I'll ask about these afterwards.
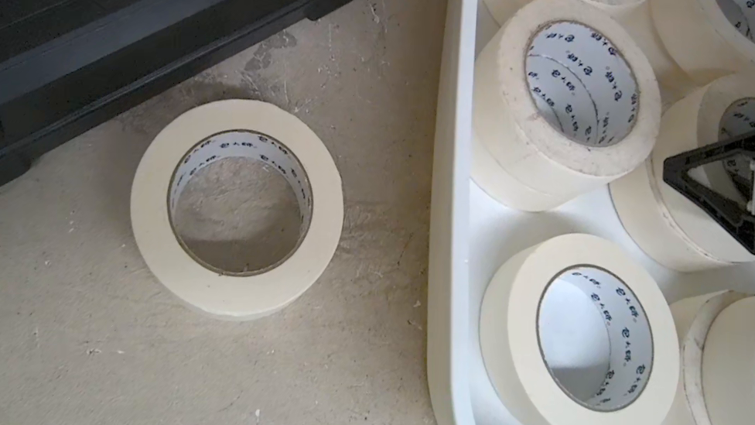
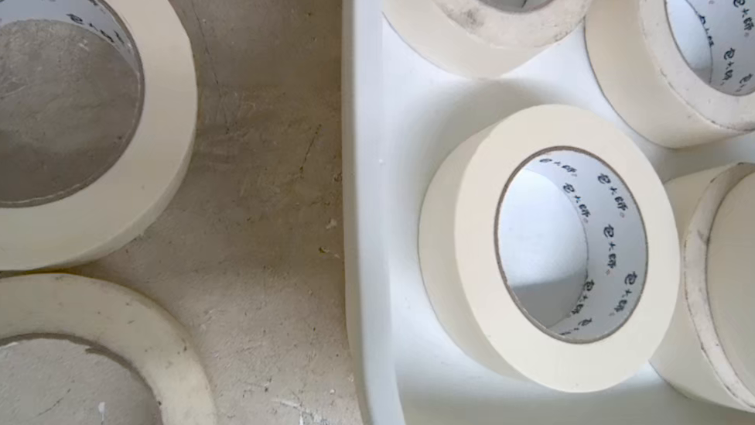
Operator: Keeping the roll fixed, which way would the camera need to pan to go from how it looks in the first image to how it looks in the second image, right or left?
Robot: Left
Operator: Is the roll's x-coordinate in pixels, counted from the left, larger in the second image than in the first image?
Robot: Yes
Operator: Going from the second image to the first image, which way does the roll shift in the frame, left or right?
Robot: Left
